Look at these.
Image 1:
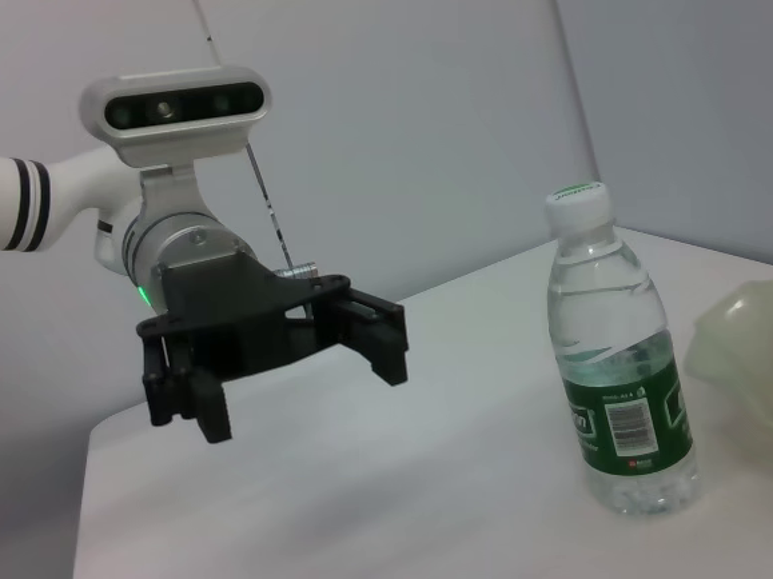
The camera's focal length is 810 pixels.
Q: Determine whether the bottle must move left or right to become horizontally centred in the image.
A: Left
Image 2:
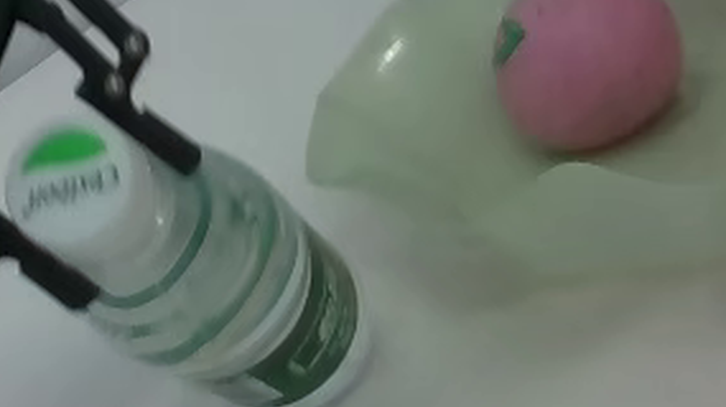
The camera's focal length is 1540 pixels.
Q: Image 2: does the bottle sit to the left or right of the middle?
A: Left
